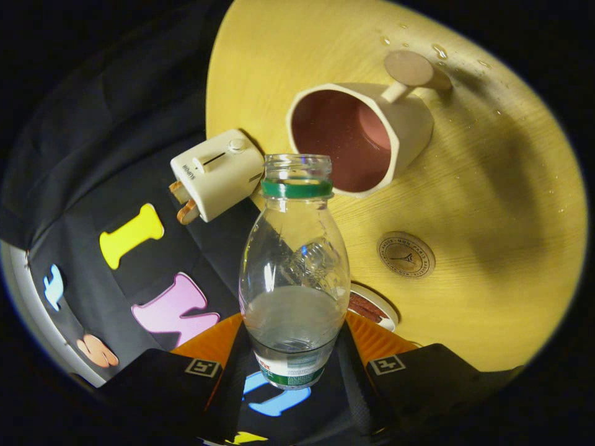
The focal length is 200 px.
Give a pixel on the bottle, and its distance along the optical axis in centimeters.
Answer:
(295,272), 8.4 centimeters

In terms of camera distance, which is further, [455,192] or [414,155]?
[455,192]

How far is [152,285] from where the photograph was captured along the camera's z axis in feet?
1.723

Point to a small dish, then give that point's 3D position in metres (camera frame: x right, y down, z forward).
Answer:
[375, 307], at (0.173, 0.213, 0.390)

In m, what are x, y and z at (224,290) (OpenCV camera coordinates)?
(-0.226, 0.238, 0.564)

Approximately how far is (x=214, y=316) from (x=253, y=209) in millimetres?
426

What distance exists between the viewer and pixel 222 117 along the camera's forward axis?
1.305 ft

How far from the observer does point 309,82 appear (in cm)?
18.8

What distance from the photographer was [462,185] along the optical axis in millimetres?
143

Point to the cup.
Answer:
[361,138]

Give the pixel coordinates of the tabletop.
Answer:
[489, 204]

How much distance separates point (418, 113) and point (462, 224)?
0.142 meters

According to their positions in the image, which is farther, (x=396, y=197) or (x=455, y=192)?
(x=396, y=197)

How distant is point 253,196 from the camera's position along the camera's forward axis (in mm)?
613

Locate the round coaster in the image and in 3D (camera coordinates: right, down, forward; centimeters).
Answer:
(405,254), at (16.0, 5.2, 26.8)

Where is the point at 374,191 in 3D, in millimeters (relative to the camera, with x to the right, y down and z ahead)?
(46, -22, 114)

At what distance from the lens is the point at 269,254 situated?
8.6 centimetres

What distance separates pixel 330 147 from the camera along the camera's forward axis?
0.153 metres

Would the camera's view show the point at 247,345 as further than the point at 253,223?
No

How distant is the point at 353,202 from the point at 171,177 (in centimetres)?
74.6

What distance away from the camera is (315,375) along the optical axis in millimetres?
110

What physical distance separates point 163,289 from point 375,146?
0.709 m

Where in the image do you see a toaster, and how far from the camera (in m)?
(216, 175), 0.329 m
